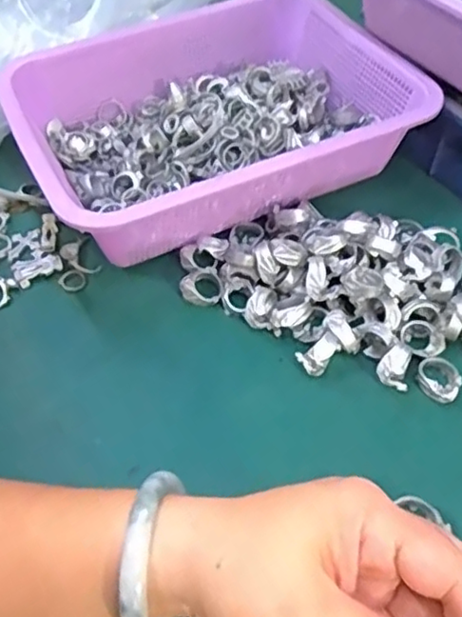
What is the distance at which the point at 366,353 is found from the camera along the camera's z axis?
41.8cm

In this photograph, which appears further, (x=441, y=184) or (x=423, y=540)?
(x=441, y=184)

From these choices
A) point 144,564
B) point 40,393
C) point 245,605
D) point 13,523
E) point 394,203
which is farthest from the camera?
point 394,203

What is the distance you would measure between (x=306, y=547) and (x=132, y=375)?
0.22 m

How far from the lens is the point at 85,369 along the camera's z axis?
16.37 inches

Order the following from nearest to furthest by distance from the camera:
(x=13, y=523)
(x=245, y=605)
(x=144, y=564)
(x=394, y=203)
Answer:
(x=245, y=605), (x=144, y=564), (x=13, y=523), (x=394, y=203)

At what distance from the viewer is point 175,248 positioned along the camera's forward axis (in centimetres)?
46.5

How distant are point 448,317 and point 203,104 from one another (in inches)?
10.29

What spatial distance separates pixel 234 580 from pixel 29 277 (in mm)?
299

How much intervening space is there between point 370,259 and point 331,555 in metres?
0.26

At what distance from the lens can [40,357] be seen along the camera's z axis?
418 mm

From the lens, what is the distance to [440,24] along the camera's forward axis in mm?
454

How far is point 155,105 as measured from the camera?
0.55 m

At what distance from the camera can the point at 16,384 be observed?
40.5 cm

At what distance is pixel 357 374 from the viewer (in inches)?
16.17

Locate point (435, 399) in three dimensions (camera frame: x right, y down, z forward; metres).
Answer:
(0.126, 0.056, 0.397)

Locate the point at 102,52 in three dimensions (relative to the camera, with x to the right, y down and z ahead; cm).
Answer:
(-10.9, -21.6, 51.6)

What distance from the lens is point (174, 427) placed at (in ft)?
1.31

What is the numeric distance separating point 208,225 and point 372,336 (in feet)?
0.48

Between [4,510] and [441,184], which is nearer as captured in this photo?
[4,510]

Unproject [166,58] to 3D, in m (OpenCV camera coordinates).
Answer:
(-0.058, -0.225, 0.552)

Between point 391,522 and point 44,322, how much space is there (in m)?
0.29

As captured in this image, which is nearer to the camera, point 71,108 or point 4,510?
point 4,510
